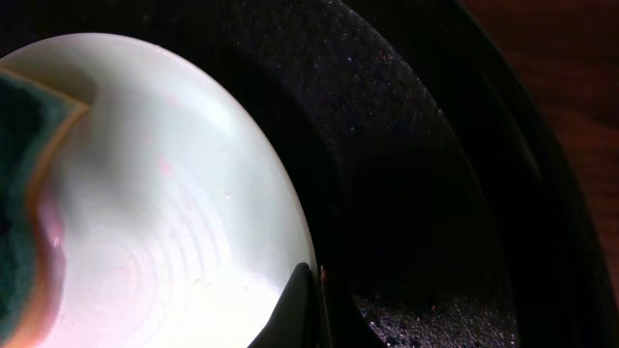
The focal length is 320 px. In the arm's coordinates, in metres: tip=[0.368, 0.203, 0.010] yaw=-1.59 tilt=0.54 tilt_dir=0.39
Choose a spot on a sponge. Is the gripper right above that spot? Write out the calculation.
Sponge: at (40, 112)
Where the gripper would land: (316, 275)
Error right in the picture ≈ -0.108 m
Error up in the picture ≈ 0.060 m
Picture right, in the arm's axes = (cos(yaw), sin(yaw)) = (cos(-1.59), sin(-1.59)) = (-0.019, -1.000)
Picture up, in the arm's axes = (-sin(yaw), cos(yaw)) = (1.000, -0.019)
Move = error right × picture right + error up × picture up = -0.108 × (-0.019, -1.000) + 0.060 × (1.000, -0.019) = (0.062, 0.107) m
Goal = tip + move = (0.368, 0.203) + (0.062, 0.107) = (0.430, 0.310) m
Length of the move = √(0.062² + 0.107²) = 0.124 m
Lined up (within 0.02 m)? 0.124 ≥ 0.02, so no
